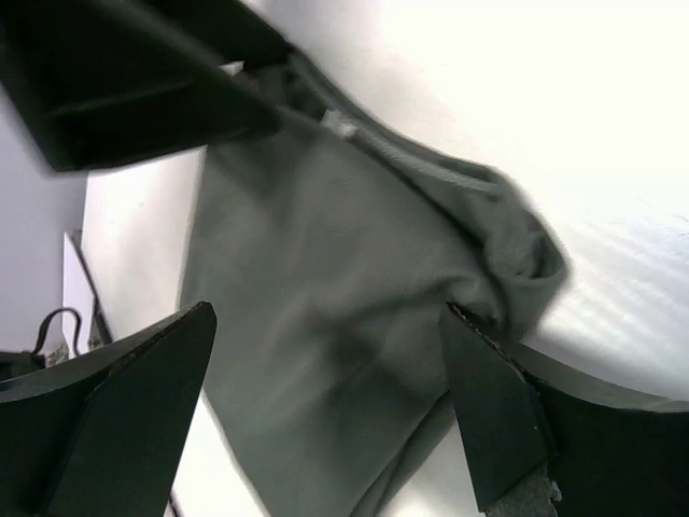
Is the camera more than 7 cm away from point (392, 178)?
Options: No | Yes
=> Yes
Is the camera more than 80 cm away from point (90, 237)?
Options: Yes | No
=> No
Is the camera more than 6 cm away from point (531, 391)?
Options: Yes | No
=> Yes
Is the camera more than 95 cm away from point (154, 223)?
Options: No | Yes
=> No
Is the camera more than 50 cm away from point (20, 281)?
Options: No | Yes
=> Yes
